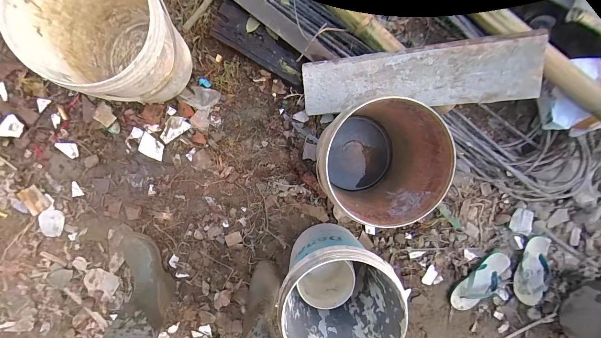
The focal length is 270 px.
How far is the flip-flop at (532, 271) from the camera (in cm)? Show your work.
Edge pixels: (534, 236), (528, 305)
True size: about 25.7 cm
Apparent size = sqrt((534 - 528)^2 + (305 - 236)^2) = 69 px
Depth = focal length * true size / apparent size = 270 * 25.7 / 69 = 100.6 cm
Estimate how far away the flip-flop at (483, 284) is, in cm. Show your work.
Edge pixels: (453, 308), (508, 256)
True size: about 28.1 cm
Apparent size = sqrt((508 - 453)^2 + (308 - 256)^2) = 76 px
Depth = focal length * true size / apparent size = 270 * 28.1 / 76 = 99.8 cm
